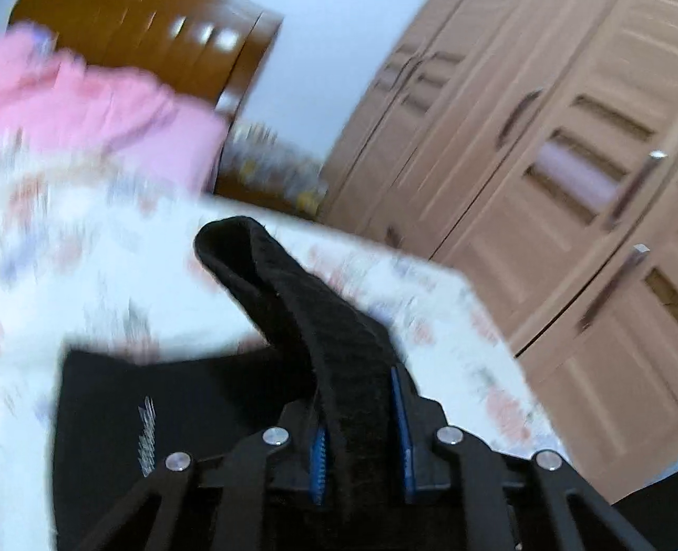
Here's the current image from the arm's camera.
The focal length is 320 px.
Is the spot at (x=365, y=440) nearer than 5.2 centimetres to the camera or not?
No.
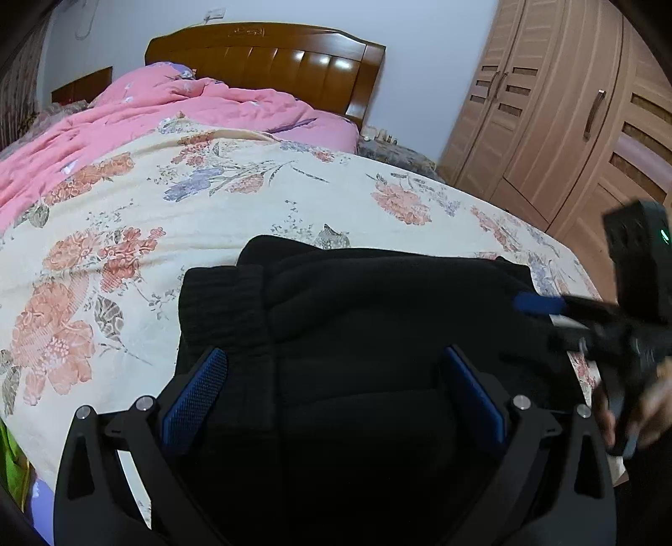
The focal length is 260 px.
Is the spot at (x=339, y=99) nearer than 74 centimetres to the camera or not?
No.
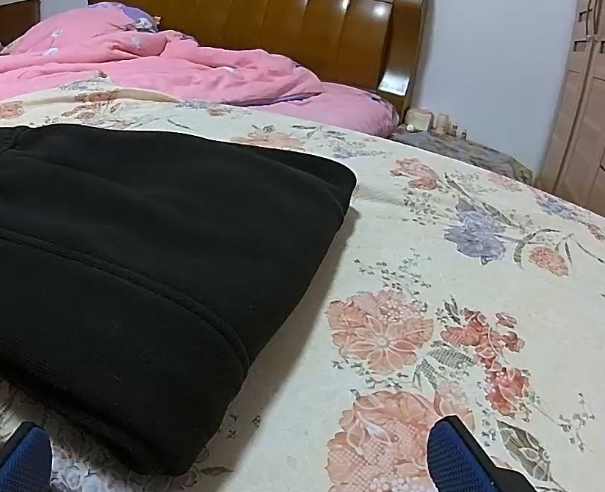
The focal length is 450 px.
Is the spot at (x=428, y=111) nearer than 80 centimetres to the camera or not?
No.
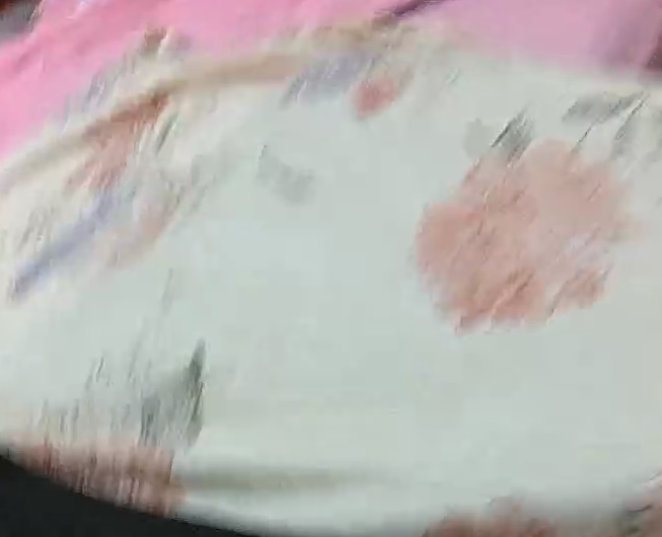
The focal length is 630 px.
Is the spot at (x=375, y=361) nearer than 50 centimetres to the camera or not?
Yes.
